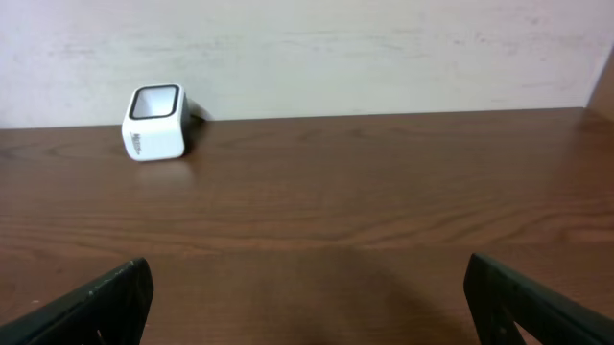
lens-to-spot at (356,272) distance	0.294 metres.
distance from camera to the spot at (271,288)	0.282 metres.
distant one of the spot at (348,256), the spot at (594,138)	The spot at (594,138).
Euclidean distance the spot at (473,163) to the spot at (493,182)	0.051 metres.
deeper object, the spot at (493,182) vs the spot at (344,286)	The spot at (493,182).
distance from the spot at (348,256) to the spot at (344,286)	0.036 metres.
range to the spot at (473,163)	0.452 metres.
